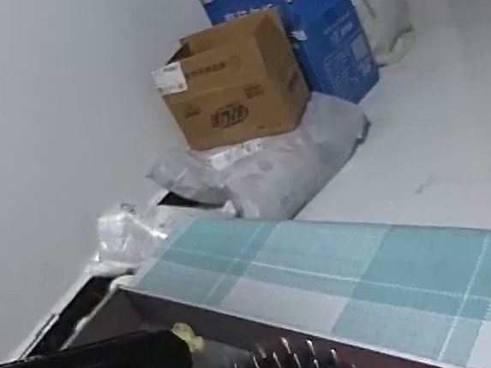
**Looking at the box seen at 231,85, how wide is it? Report lengths in inches. Just the number.**
11.4

**Camera-to-box seen at 231,85 range? Report lengths in inches. Just the number.**
40.6

**How far is the box seen at 231,85 to the white plastic bag seen at 269,178? Report lengths in inches. Just the number.**
8.3

